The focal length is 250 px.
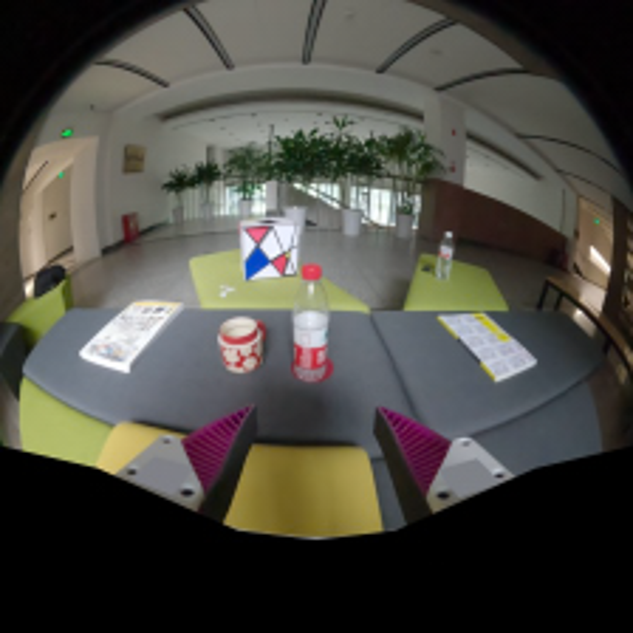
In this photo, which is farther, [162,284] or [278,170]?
[278,170]

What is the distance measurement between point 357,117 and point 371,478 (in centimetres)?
717.4

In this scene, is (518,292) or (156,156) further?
(156,156)

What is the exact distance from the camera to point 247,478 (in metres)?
0.27

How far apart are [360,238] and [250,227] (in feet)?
9.93

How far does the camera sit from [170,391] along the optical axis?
42.7 cm

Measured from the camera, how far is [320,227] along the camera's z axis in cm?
423.0

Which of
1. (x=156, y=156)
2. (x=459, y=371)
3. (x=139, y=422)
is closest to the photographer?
(x=139, y=422)

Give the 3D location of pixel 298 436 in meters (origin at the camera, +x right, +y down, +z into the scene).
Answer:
(-0.031, 0.200, 0.374)

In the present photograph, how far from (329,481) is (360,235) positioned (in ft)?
12.79

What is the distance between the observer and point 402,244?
3.51 meters

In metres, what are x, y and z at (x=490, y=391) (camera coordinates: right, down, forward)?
(0.405, 0.177, 0.450)

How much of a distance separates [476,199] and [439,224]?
1.15 m

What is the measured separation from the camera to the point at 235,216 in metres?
5.59

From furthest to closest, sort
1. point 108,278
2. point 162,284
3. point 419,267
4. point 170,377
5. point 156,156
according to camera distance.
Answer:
1. point 156,156
2. point 108,278
3. point 162,284
4. point 419,267
5. point 170,377

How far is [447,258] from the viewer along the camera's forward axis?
101.7 cm

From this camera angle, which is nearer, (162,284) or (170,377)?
(170,377)

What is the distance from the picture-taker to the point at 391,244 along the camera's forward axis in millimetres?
3417

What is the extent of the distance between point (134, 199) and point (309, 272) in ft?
18.70

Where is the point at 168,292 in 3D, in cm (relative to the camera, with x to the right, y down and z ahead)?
(-123.0, -19.2, 177.4)

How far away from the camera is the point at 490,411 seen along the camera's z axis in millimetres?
400

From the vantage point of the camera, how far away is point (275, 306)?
2.519 ft

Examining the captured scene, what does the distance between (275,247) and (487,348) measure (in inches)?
31.65
